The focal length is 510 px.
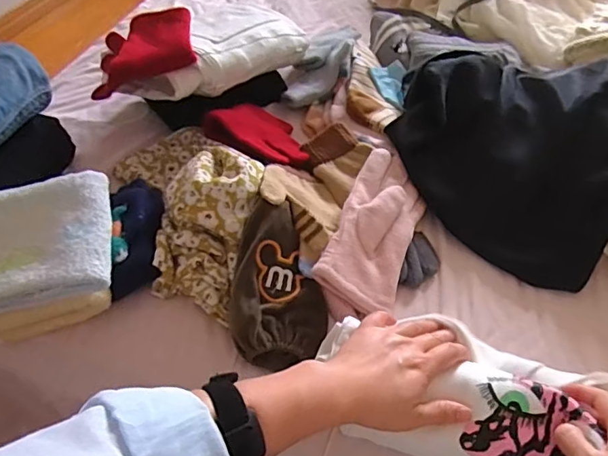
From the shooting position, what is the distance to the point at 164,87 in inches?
23.41

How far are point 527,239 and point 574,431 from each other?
0.780 ft

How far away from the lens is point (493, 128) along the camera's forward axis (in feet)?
2.008

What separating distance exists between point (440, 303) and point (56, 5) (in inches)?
76.06

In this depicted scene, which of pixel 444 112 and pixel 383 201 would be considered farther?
pixel 444 112

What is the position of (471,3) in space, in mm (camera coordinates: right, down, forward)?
(284, -381, 855)

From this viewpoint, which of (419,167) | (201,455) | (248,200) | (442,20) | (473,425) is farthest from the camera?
(442,20)

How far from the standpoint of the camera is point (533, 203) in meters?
0.578

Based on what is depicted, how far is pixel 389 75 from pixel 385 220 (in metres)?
0.305

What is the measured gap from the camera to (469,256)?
22.70 inches

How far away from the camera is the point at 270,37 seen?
2.226ft

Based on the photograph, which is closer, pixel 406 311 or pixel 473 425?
pixel 473 425

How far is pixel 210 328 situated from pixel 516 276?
337 millimetres

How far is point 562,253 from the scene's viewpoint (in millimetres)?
553

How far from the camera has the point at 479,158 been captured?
1.988 feet

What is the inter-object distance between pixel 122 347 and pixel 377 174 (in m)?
0.328

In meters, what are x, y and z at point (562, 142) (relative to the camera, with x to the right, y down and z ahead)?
(0.301, -0.099, 0.586)

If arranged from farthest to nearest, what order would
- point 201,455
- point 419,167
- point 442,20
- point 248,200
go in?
1. point 442,20
2. point 419,167
3. point 248,200
4. point 201,455

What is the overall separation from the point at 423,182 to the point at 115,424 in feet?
1.413

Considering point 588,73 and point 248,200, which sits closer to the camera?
point 248,200

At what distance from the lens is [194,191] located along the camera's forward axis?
1.655 feet

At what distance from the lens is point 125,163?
61.6 cm

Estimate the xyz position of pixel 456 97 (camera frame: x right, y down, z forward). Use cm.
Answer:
(18.8, -16.1, 62.2)
